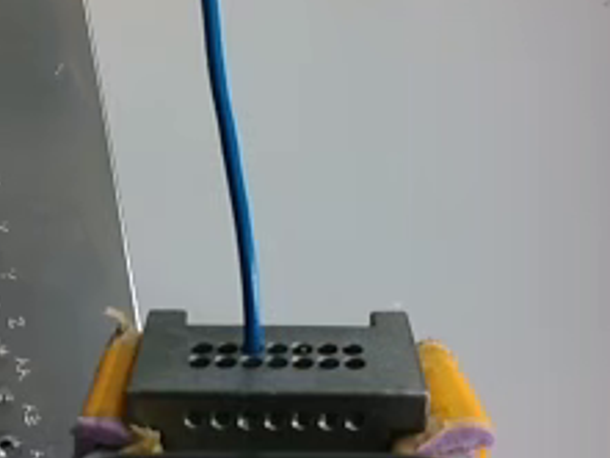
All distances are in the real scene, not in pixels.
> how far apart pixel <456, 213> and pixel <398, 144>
4.9 centimeters.
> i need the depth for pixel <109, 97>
36.5 centimeters.
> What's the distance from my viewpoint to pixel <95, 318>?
35.6 centimeters.
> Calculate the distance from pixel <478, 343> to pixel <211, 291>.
15.2 centimeters.
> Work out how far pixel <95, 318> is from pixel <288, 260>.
9.7 centimeters.
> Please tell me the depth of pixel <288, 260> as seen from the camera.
40.1 centimeters.
